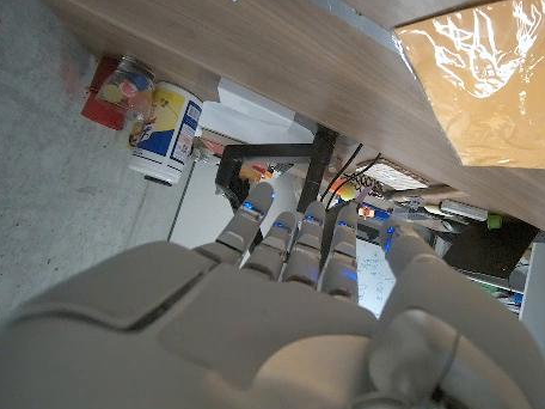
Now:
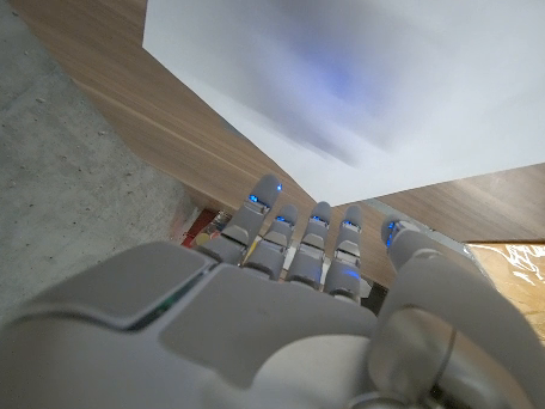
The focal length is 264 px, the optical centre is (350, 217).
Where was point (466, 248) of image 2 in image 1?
[395, 37]
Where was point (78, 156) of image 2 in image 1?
out of view
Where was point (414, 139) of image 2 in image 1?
out of view
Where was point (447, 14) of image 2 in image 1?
out of view
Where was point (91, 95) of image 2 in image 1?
out of view
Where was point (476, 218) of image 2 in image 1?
out of view
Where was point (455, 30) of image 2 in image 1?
out of view
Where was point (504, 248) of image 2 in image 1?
[430, 25]
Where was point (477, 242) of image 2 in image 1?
[404, 24]
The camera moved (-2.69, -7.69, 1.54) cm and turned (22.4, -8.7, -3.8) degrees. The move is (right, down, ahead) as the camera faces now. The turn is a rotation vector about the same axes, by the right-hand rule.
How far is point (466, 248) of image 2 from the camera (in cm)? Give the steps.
In image 1: (395, 37)
Lens distortion: small, but non-square pixels can throw off triangulation
Depth by eye ≈ 27.0 cm
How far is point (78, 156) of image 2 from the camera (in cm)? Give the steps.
In image 1: out of view, so can't triangulate
Depth by eye ≈ 38.2 cm
